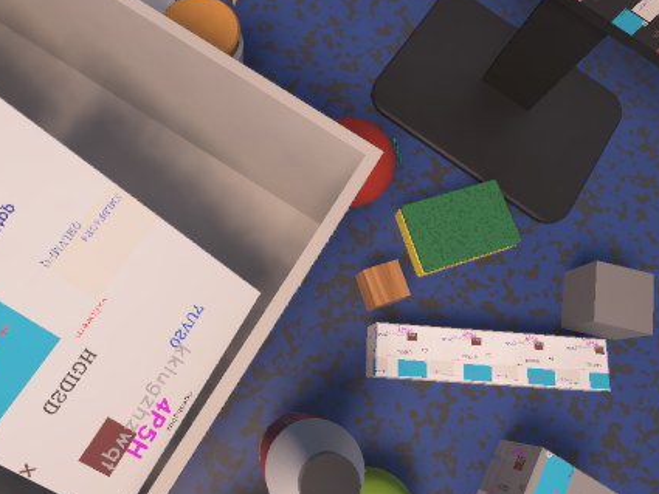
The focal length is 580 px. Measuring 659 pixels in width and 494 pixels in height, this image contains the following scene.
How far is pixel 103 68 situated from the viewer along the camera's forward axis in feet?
1.530

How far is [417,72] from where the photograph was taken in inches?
21.72

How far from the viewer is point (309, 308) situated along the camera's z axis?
1.617 ft

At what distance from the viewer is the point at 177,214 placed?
19.35 inches

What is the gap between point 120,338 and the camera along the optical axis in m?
0.334

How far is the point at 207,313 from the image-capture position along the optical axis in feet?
1.190

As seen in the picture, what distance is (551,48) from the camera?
478mm

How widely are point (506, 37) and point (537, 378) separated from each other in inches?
13.13

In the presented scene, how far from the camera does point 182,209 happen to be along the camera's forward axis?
49.3cm

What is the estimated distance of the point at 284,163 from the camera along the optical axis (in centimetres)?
43.0

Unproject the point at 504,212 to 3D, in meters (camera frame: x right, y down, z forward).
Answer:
(0.154, -0.031, 0.513)

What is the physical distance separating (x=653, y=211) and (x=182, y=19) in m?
0.468

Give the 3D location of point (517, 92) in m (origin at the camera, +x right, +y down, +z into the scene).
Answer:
(0.179, -0.148, 0.545)

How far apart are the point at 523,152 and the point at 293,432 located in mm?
350

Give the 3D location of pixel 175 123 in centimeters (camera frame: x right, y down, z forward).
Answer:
(-12.9, -10.5, 48.4)
